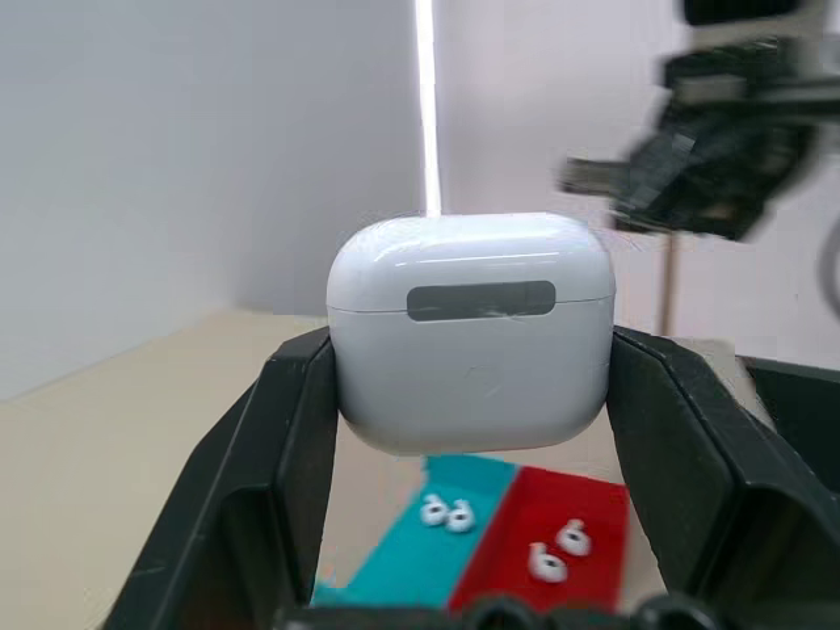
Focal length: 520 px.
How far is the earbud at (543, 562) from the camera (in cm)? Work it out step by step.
Real span ≈ 1.9 cm
Edge pixels: (529, 562), (562, 562)
Apparent span = 562 − 529 = 33 px
Depth = focal length × real span ÷ apparent span = 520 × 1.9 ÷ 33 = 29.9 cm
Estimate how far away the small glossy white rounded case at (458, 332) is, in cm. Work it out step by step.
Real span ≈ 4.8 cm
Edge pixels: (332, 338), (610, 327)
Apparent span = √((610 − 332)² + (338 − 327)²) = 278 px
Depth = focal length × real span ÷ apparent span = 520 × 4.8 ÷ 278 = 9.0 cm
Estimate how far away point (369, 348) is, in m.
0.09
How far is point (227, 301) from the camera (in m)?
0.91
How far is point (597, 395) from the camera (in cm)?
9.1
